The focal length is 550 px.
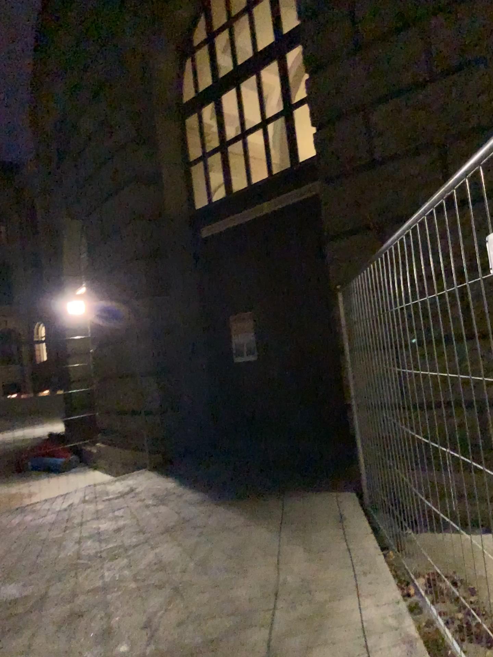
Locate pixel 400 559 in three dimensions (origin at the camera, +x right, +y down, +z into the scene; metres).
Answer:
(0.82, 1.26, 2.90)

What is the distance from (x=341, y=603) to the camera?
277cm

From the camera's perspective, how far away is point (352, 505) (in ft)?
13.8

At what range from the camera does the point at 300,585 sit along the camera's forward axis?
3.02 metres

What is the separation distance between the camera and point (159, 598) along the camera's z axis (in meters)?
3.07

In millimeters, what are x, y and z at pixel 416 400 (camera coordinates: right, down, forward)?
(724, 336, 2328)

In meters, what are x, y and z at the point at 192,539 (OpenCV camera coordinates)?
(-0.38, 1.56, 3.92)

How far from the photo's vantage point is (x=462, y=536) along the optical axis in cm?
197

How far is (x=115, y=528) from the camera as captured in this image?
4414 mm

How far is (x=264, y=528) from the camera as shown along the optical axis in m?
3.95

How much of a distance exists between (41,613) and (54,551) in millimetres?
1056

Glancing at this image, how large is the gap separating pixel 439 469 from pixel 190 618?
1550mm

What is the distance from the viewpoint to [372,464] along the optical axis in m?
3.72

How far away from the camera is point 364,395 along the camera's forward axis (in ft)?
12.5
